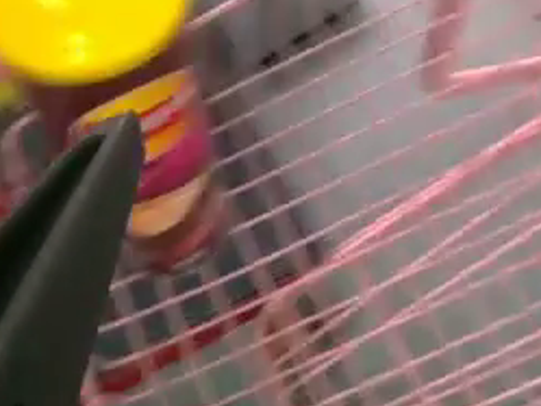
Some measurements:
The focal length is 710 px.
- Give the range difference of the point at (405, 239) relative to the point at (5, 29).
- 75.6cm.
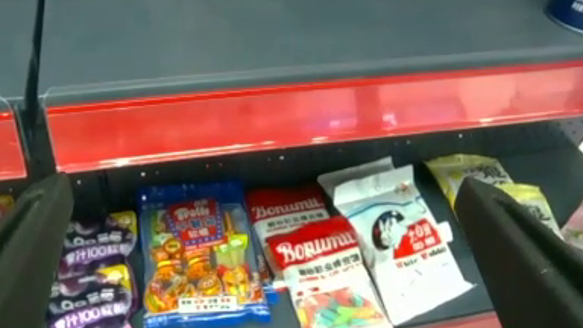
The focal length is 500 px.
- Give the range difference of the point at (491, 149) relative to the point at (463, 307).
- 22.2cm.
